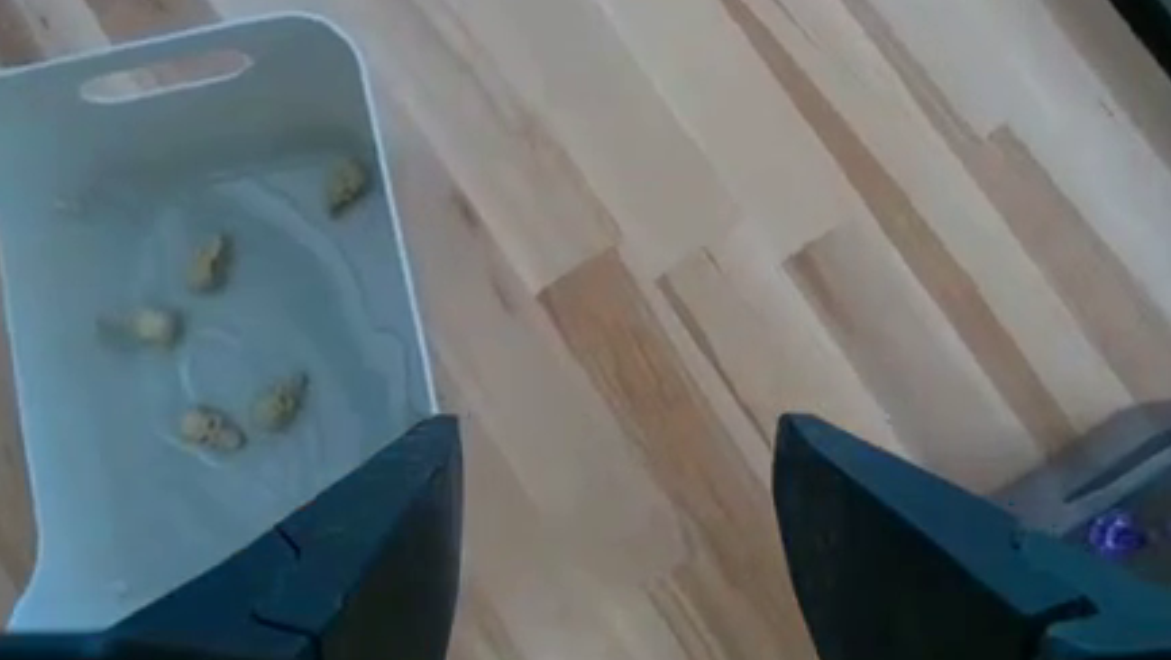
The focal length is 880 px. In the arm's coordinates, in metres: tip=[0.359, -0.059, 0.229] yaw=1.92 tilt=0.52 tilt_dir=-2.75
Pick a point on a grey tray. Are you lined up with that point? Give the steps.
Grey tray: pixel (74, 166)
Where the gripper would land: (593, 445)
Error right in the image ≈ -0.193 m
Error up in the image ≈ 0.101 m
Image right, in the arm's axes = (cos(yaw), sin(yaw)) = (cos(1.92), sin(1.92)) = (-0.342, 0.940)
Image up, in the arm's axes = (-sin(yaw), cos(yaw)) = (-0.940, -0.342)
Move = error right × image right + error up × image up = -0.193 × (-0.342, 0.940) + 0.101 × (-0.940, -0.342) = (-0.029, -0.216) m
Target = tip + move = (0.359, -0.059) + (-0.029, -0.216) = (0.330, -0.275) m
Distance to move = √((-0.029)² + (-0.216)²) = 0.218 m
Lined up (within 0.02 m)? 0.218 ≥ 0.02, so no
